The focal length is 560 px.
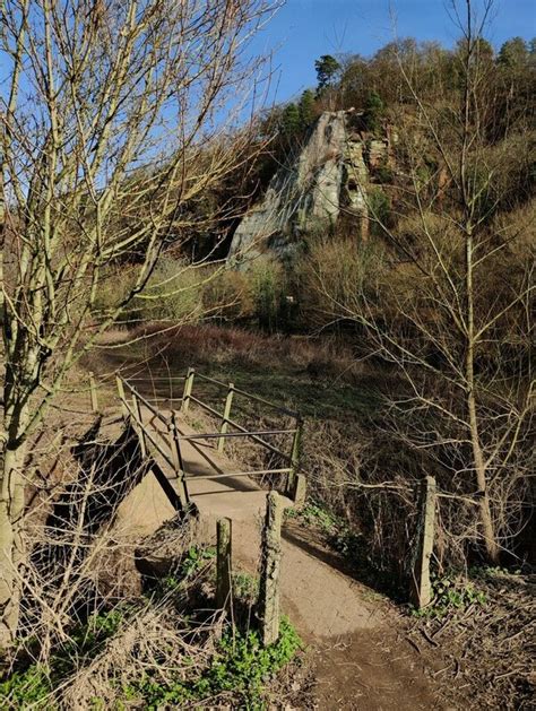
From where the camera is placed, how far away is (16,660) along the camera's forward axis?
4.62 metres

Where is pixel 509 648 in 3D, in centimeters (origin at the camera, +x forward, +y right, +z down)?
(464, 202, 244)

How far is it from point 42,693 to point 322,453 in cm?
631

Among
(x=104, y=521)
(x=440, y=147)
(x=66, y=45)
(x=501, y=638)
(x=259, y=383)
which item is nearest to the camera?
(x=66, y=45)

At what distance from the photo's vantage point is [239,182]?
17.4 ft

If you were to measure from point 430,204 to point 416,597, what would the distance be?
393cm

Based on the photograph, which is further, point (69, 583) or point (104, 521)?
point (104, 521)

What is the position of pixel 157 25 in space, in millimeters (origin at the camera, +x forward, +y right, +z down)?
(3604, -715, -2142)

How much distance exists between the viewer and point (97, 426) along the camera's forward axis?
1045 cm

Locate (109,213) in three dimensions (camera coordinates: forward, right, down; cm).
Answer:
(426, -122, -109)

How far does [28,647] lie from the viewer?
4.78 m

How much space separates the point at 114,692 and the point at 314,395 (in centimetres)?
1014

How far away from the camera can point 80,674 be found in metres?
3.90

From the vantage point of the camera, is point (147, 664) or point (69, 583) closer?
point (147, 664)

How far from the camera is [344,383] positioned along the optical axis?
15414 millimetres

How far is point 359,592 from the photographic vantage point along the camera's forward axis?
579 centimetres

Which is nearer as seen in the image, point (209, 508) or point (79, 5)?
point (79, 5)

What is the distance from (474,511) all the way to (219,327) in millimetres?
17349

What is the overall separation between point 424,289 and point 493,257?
615 centimetres

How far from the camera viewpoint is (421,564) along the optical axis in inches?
207

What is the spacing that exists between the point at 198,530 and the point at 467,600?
283 centimetres

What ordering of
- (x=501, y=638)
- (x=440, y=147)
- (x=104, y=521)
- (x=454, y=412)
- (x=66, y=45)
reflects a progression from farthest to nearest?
(x=454, y=412) > (x=104, y=521) > (x=440, y=147) > (x=501, y=638) > (x=66, y=45)

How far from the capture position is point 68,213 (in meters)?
3.76
